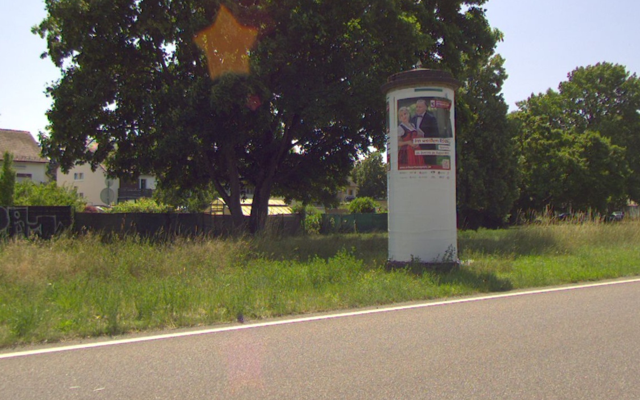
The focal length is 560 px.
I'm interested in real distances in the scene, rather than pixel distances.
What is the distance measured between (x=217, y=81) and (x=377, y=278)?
8.59 metres

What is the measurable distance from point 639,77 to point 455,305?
80360 millimetres

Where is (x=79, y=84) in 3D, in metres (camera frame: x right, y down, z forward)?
(-8.47, -3.92, 18.90)

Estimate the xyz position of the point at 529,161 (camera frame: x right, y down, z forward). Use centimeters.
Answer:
(2127, -379, 6033)

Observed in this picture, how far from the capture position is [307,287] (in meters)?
8.87

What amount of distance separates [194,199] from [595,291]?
41.9 metres

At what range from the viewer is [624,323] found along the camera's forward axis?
7.31 metres

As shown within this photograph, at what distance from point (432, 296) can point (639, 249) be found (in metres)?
10.7

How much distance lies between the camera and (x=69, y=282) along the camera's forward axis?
7.91 meters

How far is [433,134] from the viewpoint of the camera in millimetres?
11825

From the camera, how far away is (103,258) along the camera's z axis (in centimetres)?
998

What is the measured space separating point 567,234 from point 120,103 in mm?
17692

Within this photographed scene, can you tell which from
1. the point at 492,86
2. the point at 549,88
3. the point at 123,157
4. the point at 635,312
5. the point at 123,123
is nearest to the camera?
the point at 635,312

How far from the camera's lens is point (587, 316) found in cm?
762

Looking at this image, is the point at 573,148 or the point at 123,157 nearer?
the point at 123,157

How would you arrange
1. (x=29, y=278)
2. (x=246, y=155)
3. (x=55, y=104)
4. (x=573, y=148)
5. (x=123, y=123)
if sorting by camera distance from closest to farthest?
(x=29, y=278) → (x=55, y=104) → (x=123, y=123) → (x=246, y=155) → (x=573, y=148)

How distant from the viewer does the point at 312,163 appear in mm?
23541

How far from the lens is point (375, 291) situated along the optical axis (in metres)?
8.63

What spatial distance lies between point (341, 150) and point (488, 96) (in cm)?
2661

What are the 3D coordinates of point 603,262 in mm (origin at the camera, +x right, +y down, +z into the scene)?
(6184, 1303, 13169)

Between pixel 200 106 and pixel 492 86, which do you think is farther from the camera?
pixel 492 86

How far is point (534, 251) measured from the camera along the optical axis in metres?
16.2

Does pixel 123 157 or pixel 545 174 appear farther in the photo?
pixel 545 174
